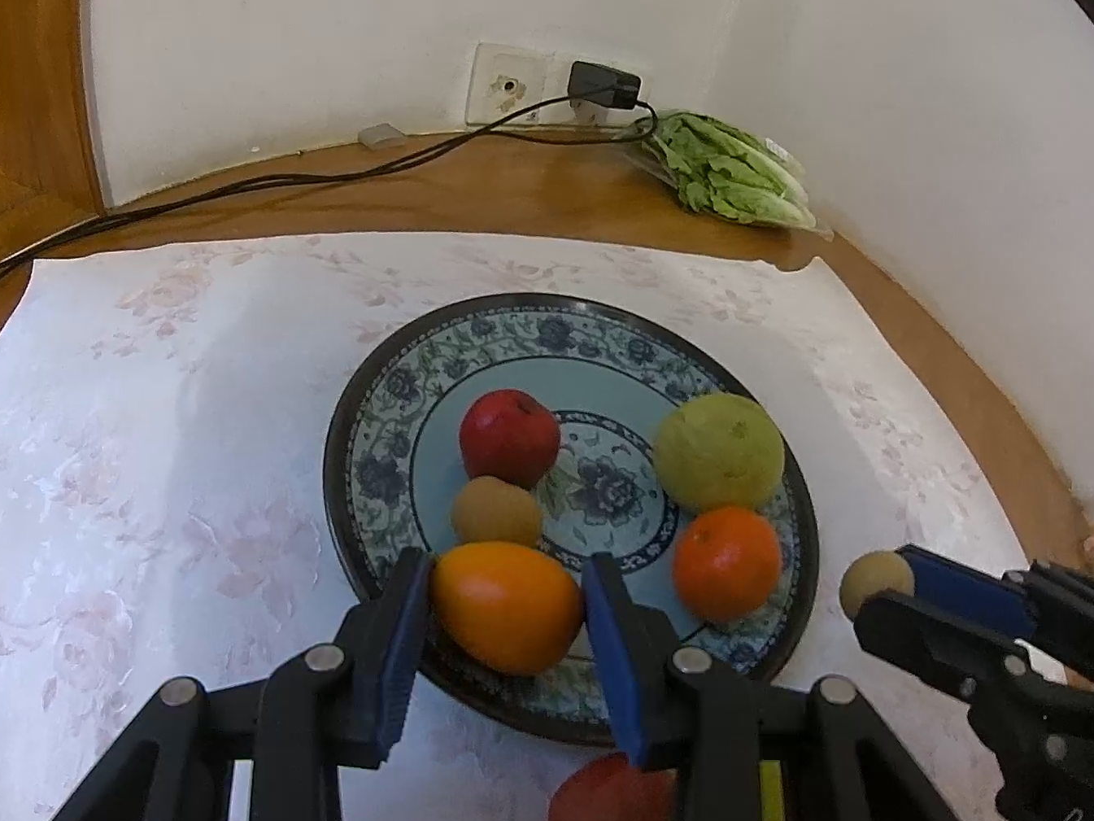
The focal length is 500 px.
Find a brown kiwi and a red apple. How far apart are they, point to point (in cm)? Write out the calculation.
Brown kiwi: at (495, 512), depth: about 13.3 cm
Red apple: at (509, 438), depth: about 14.6 cm
Offset across the image: about 2.0 cm
Depth offset = 14.6 - 13.3 = 1.3 cm
Distance = sqrt(offset across the image^2 + depth offset^2) = sqrt(2.0^2 + 1.3^2) = 2.4 cm
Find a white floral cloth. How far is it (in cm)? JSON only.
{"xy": [117, 451], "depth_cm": 14.4}
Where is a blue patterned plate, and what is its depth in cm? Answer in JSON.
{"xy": [394, 402], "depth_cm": 16.9}
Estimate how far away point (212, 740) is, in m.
0.062
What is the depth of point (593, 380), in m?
0.205
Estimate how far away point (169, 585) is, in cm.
12.2
